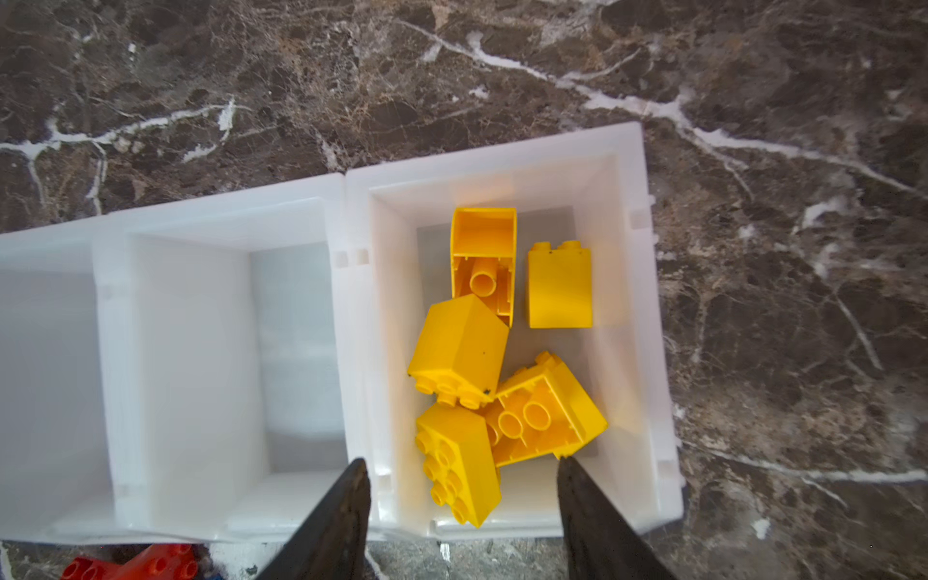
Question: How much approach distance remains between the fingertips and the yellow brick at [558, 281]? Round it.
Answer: About 0.09 m.

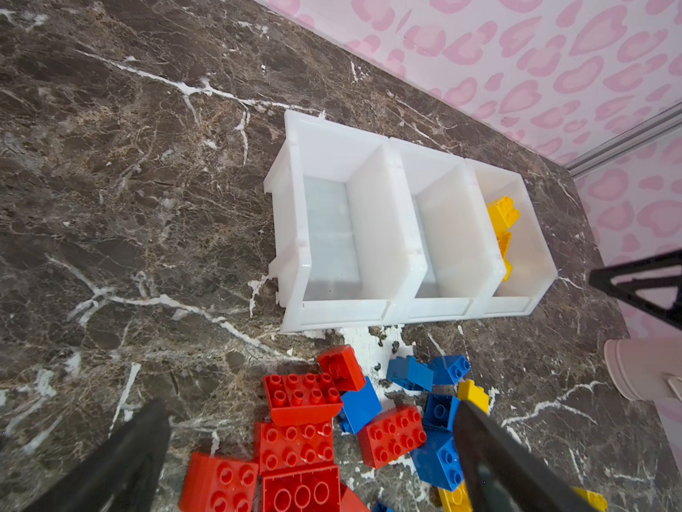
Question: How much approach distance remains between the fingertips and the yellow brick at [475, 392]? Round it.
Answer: About 0.17 m.

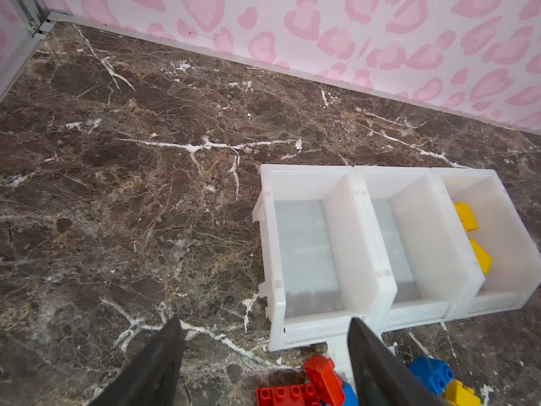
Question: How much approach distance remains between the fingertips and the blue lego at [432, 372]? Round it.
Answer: About 0.09 m.

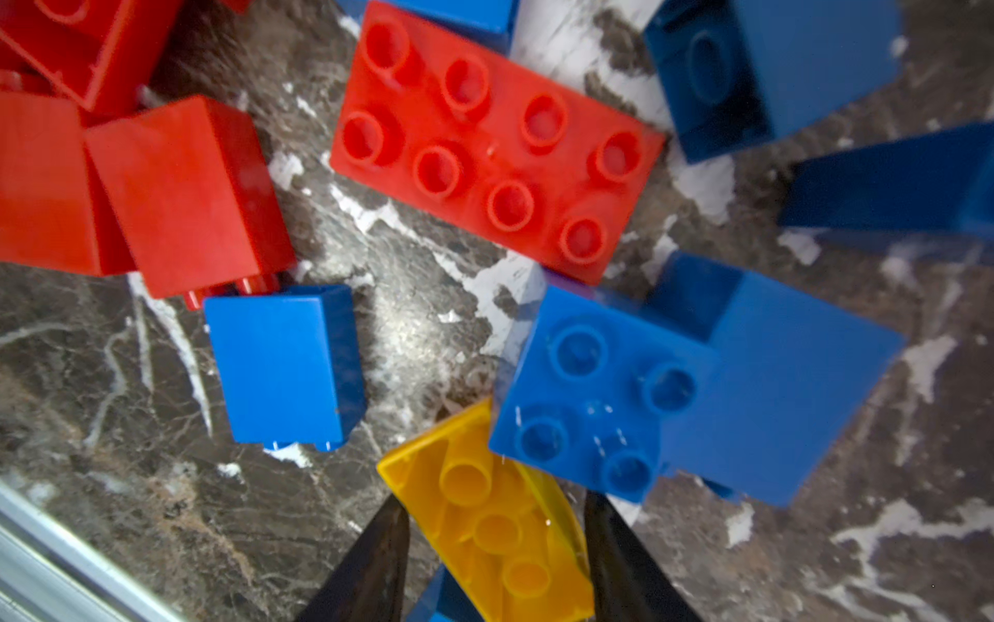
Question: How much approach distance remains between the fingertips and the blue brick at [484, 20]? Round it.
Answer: About 0.02 m.

